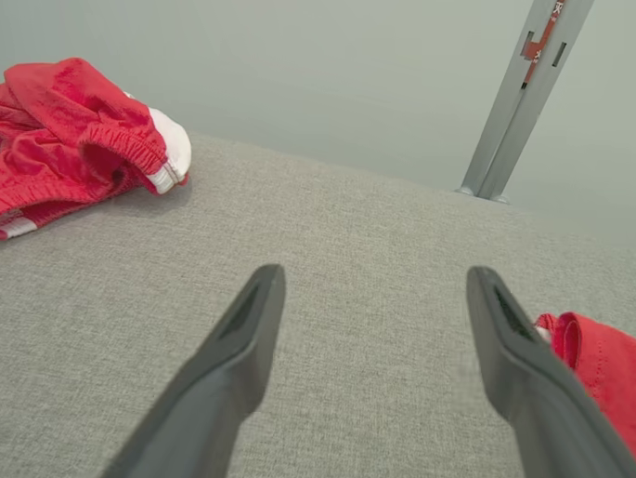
Checking the point at [537, 234] against the point at [58, 419], the one with less depth is the point at [58, 419].
The camera sees the point at [330, 192] at a depth of 16.3 inches.
The distance between the lens and the point at [224, 92] is 29.6 inches.
The Euclidean distance from the point at [537, 234] to the point at [58, 419] measures 15.6 inches.
The estimated depth of the point at [421, 419] from the camera is 9.2 inches.
The estimated depth of the point at [495, 49] from the camera is 25.7 inches.
The image puts the point at [613, 386] at a depth of 9.0 inches.
